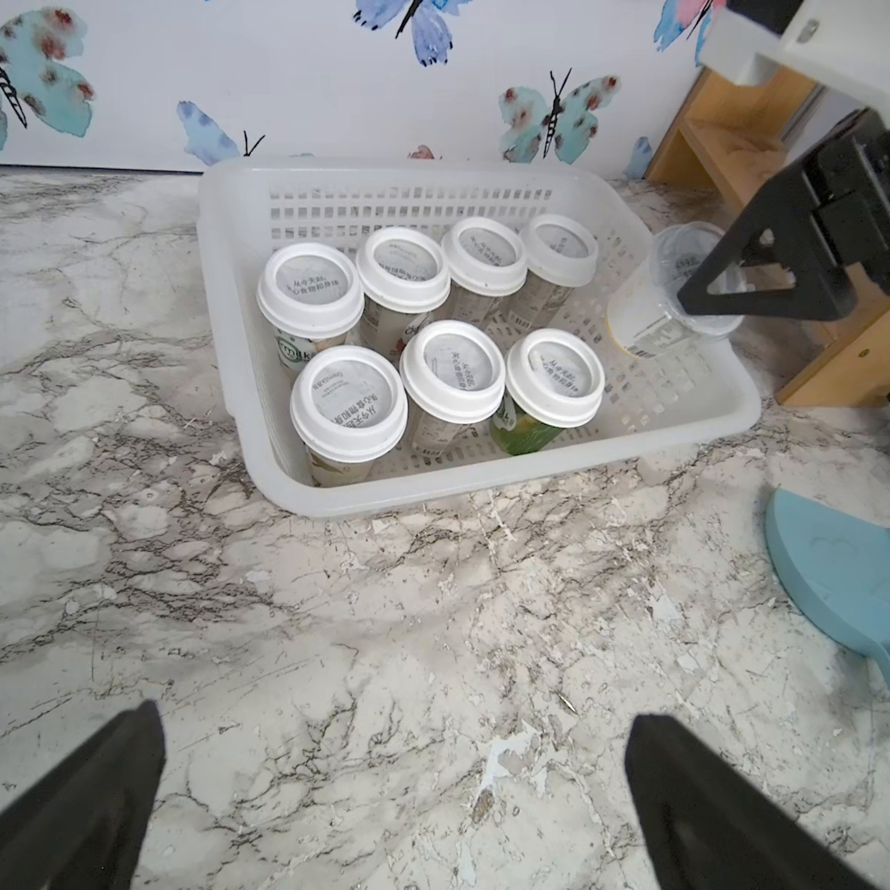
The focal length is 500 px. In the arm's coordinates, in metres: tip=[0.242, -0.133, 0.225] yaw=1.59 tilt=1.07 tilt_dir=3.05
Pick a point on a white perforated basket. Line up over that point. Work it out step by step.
White perforated basket: at (674, 400)
Where the gripper would land: (309, 785)
Gap right in the picture ≈ 0.238 m
Gap up in the picture ≈ 0.222 m
Picture right, in the arm's axes = (cos(yaw), sin(yaw)) = (cos(1.59), sin(1.59)) = (-0.019, 1.000)
Picture up, in the arm's axes = (-sin(yaw), cos(yaw)) = (-1.000, -0.019)
Move = gap right × picture right + gap up × picture up = 0.238 × (-0.019, 1.000) + 0.222 × (-1.000, -0.019) = (-0.227, 0.234) m
Goal = tip + move = (0.242, -0.133) + (-0.227, 0.234) = (0.015, 0.101) m
Distance to move = √((-0.227)² + 0.234²) = 0.326 m
Lined up before the move (within 0.02 m)? 0.326 ≥ 0.02, so no
